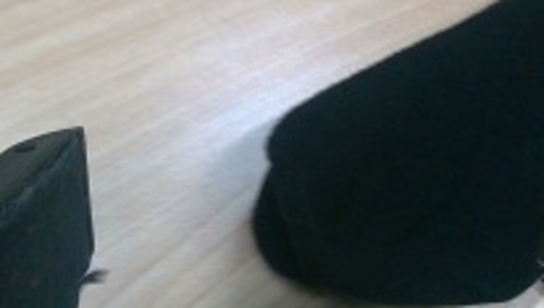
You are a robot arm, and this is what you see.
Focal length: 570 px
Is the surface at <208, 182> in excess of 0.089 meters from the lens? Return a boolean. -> true
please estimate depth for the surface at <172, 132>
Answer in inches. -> ~6.8 inches
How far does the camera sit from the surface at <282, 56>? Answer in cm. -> ~19.5 centimeters
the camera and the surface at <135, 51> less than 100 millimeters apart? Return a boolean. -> false
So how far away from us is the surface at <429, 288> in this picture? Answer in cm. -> ~15.9 centimeters
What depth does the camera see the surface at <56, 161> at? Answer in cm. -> ~8.8 centimeters
